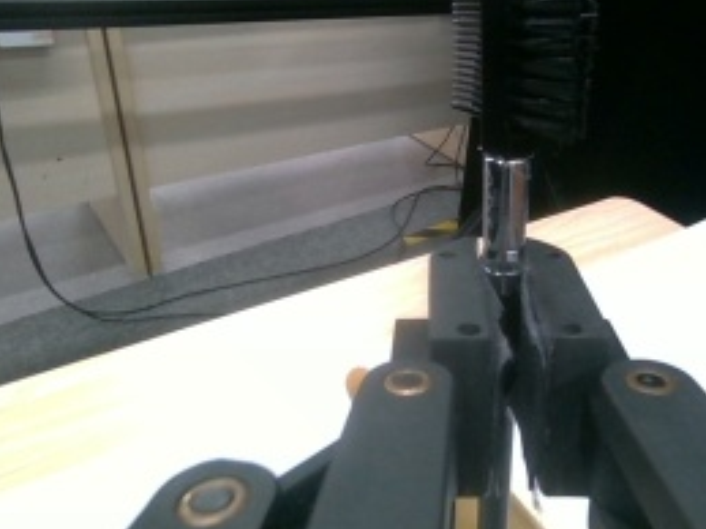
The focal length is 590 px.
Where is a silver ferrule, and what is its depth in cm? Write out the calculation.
Position in the image: (505, 170)
Edges: (503, 277), (507, 159)
Size in pixels = √((507 - 503)² + (277 - 159)²) = 118 px
Real size ≈ 1.9 cm
Depth = focal length · real size / size in pixels = 590 · 1.9 / 118 = 9.5 cm
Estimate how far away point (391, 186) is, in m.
1.995
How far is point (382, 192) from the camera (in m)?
1.971
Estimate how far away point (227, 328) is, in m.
0.410
